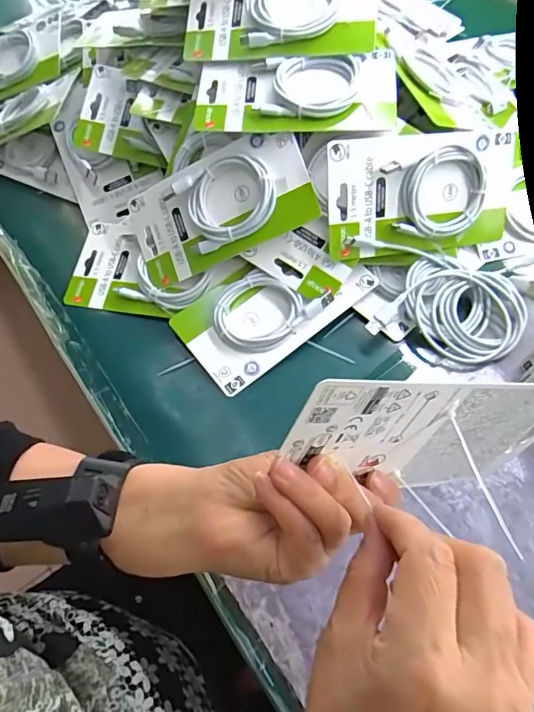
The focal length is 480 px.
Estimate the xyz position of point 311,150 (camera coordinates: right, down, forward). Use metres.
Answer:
(0.041, -0.188, 0.444)

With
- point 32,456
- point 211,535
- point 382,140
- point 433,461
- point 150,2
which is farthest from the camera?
point 150,2

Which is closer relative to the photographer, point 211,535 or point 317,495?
point 317,495

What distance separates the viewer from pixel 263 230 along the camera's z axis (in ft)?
1.435

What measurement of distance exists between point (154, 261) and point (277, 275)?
0.125 m

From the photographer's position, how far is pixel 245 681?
574mm

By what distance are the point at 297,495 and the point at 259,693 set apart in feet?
1.523

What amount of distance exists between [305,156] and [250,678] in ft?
1.920

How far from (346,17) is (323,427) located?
407mm

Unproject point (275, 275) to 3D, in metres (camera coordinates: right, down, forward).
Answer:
(0.008, -0.076, 0.457)

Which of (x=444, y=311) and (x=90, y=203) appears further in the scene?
(x=90, y=203)

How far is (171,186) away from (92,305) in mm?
142

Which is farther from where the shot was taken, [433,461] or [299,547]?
[433,461]

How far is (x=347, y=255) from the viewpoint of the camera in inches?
17.36

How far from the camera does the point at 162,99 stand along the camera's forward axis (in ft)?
1.657

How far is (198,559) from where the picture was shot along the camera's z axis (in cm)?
27.1

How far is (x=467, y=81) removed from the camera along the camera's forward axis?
0.503m

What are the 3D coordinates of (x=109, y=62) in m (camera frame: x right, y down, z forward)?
(-0.178, -0.333, 0.550)

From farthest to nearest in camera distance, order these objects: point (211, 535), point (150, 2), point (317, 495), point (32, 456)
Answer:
point (150, 2)
point (32, 456)
point (211, 535)
point (317, 495)

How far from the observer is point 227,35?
18.09 inches

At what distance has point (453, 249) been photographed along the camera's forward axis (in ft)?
1.530

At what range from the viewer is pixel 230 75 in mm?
453

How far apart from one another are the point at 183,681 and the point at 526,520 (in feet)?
0.982
